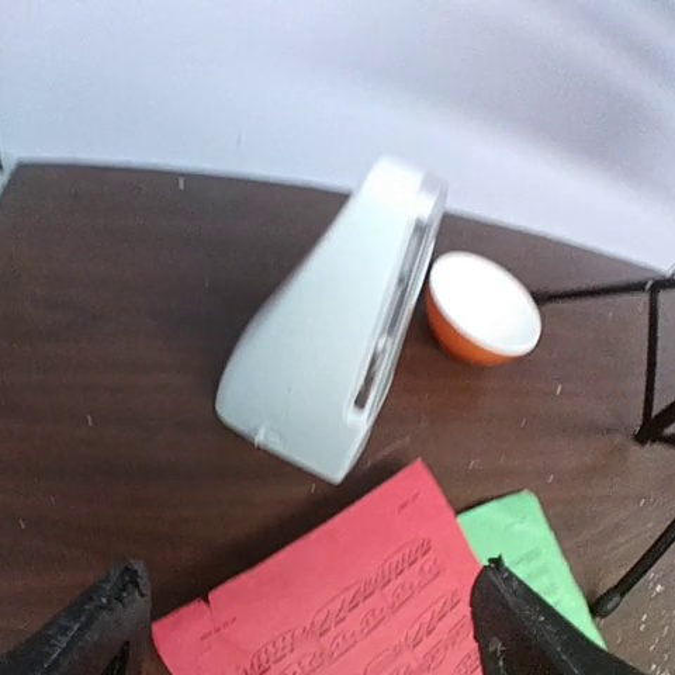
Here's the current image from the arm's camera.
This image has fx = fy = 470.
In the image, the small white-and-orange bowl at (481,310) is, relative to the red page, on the right.
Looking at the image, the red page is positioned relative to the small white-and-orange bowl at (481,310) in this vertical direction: down.
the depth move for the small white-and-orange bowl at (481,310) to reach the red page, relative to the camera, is closer
